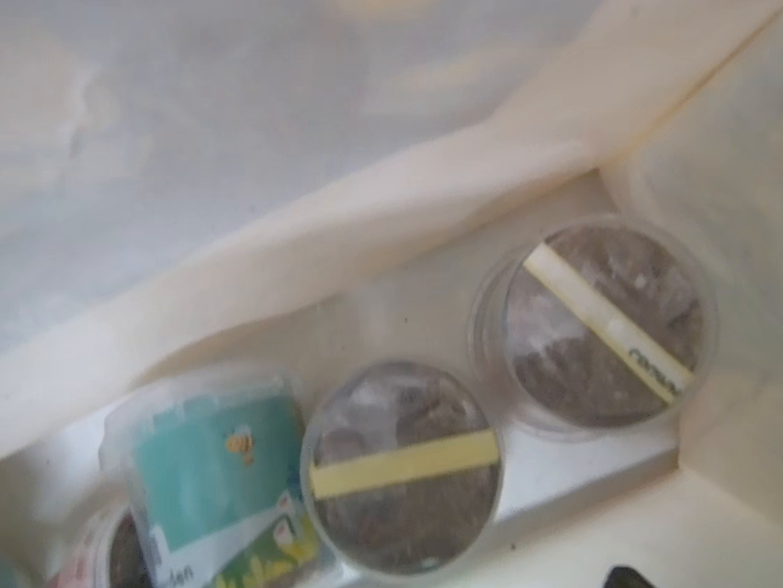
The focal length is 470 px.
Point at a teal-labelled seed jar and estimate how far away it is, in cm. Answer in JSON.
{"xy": [204, 436], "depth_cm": 13.5}
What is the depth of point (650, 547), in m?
0.168
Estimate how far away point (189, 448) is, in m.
0.134
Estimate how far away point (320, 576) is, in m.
0.138
